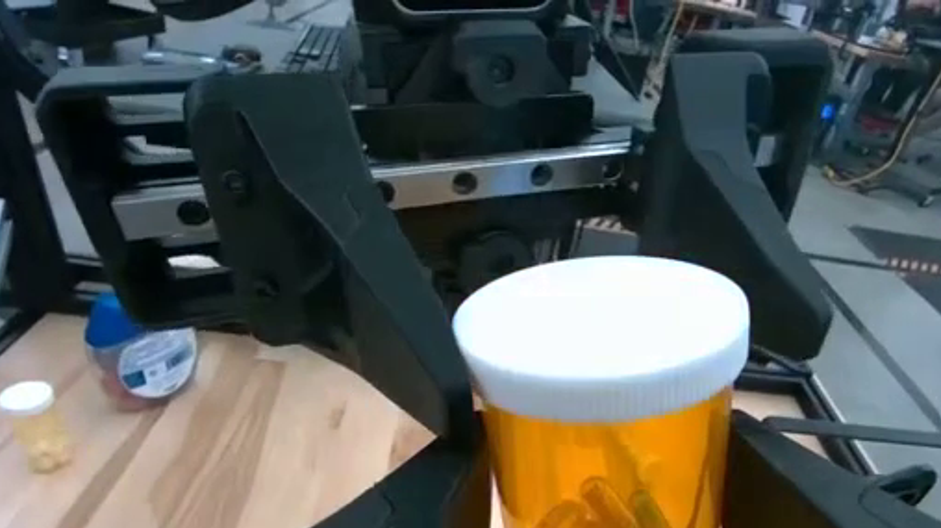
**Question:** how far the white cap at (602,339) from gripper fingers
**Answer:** 31 millimeters

